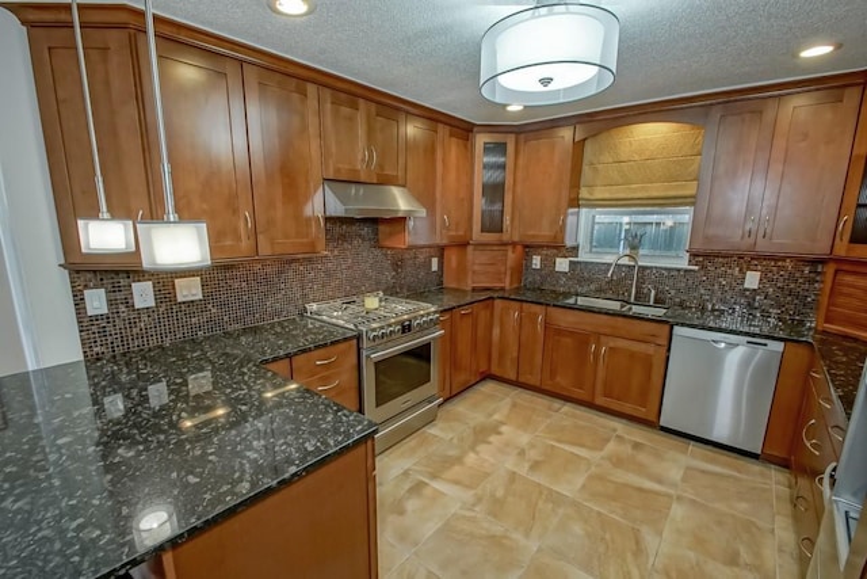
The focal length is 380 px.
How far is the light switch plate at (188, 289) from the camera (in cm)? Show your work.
Edge pixels: (175, 289), (202, 289)
True span ~ 14.8 cm
Span in pixels = 202 - 175 = 27 px
Distance = focal length * true span / span in pixels = 380 * 14.8 / 27 = 208.3 cm
